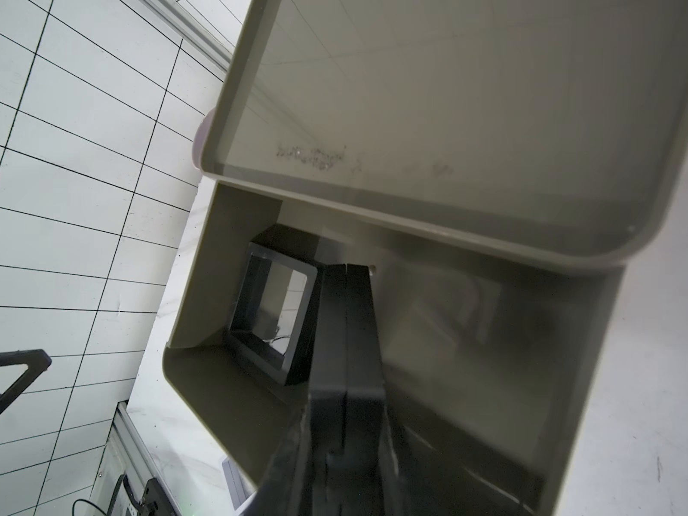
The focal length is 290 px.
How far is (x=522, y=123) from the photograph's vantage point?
82mm

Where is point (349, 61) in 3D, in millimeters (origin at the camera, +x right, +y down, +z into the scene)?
(2, -80, 127)

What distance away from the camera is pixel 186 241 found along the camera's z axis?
1.977 feet

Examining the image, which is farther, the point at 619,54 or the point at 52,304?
the point at 52,304

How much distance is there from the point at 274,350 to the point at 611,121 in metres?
0.185

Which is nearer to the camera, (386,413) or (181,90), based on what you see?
(386,413)

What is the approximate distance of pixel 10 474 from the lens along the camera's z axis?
50.9 cm

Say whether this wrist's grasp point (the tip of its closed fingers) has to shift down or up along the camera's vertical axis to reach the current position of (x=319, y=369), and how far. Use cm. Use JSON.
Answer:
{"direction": "up", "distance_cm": 2.4}

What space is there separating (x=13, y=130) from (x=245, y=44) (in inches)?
19.39

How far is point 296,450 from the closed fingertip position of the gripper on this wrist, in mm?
26

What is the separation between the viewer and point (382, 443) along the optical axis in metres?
0.077

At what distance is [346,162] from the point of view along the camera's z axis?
117mm

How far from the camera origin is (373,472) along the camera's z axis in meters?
0.075

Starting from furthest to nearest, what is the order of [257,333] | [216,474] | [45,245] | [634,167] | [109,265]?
[109,265], [45,245], [216,474], [257,333], [634,167]

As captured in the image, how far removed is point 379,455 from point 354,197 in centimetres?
7.9

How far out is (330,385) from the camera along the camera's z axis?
71 millimetres

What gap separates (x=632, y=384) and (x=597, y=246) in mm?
217

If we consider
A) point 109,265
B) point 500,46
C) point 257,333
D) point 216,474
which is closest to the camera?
point 500,46

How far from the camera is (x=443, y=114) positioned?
9.7 cm

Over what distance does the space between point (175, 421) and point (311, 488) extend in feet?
1.814

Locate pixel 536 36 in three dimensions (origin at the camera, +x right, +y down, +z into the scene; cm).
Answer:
(5.7, -6.1, 8.5)

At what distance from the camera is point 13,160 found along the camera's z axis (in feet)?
1.402

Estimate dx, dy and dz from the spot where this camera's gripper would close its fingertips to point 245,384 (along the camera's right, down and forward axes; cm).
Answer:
(-6.1, 2.1, 8.0)

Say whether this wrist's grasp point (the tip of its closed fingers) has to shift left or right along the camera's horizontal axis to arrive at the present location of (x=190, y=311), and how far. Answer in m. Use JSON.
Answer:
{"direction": "left", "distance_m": 0.101}

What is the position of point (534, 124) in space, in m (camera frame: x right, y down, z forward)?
(0.053, -0.035, 0.080)

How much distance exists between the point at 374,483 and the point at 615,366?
0.772ft
